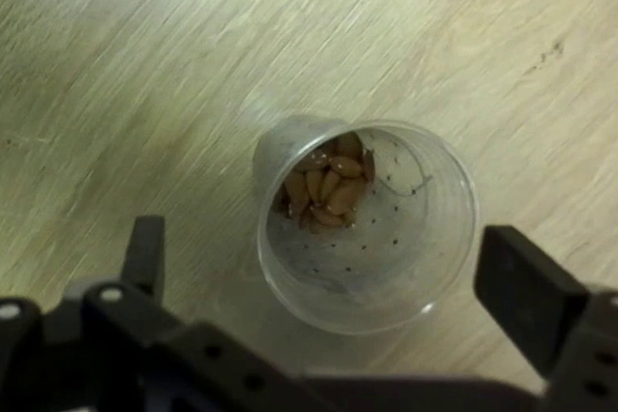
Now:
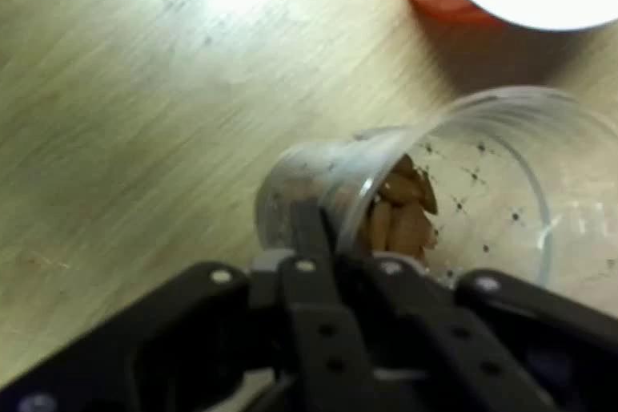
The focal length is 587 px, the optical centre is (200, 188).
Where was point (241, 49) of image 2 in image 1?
out of view
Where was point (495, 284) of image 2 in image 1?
on the gripper
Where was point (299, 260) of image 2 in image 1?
on the gripper
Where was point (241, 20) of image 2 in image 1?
out of view
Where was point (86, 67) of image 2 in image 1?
out of view
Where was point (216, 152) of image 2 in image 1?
[178, 4]
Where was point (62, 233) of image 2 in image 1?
[34, 109]
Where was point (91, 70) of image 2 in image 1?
out of view
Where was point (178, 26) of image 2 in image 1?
out of view
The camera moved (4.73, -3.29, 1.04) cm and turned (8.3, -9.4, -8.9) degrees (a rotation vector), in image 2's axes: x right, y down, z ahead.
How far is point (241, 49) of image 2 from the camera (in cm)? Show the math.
Same point in image 1: out of view, so can't triangulate
Depth: about 33.0 cm
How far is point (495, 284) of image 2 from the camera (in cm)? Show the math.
Same point in image 1: it moves with the camera, so can't triangulate
Depth: about 12.0 cm
